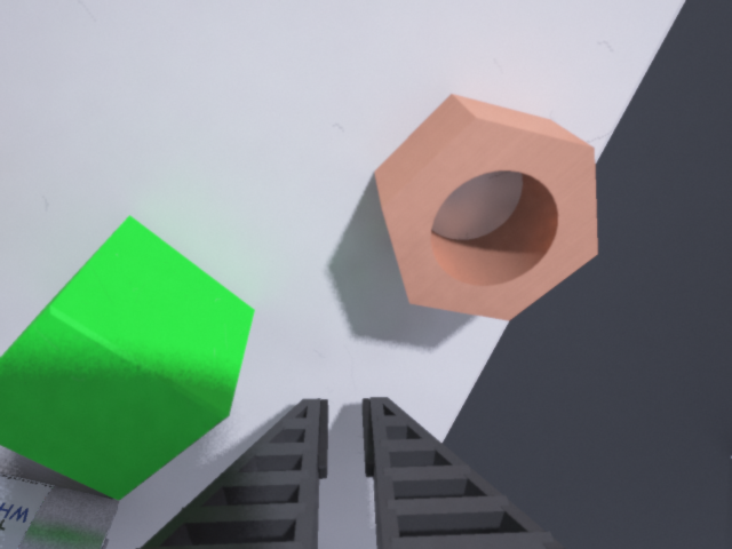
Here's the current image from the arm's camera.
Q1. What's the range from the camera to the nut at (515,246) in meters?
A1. The nut at (515,246) lies at roughly 0.104 m from the camera.

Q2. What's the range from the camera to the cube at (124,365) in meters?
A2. The cube at (124,365) lies at roughly 0.083 m from the camera.

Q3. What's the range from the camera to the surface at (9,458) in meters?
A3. The surface at (9,458) lies at roughly 0.146 m from the camera.

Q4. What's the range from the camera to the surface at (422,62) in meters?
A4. The surface at (422,62) lies at roughly 0.094 m from the camera.

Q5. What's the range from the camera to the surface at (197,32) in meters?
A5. The surface at (197,32) lies at roughly 0.089 m from the camera.

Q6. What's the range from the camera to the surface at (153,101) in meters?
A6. The surface at (153,101) lies at roughly 0.095 m from the camera.

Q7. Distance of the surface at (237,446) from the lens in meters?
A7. From the lens, the surface at (237,446) is about 0.149 m away.

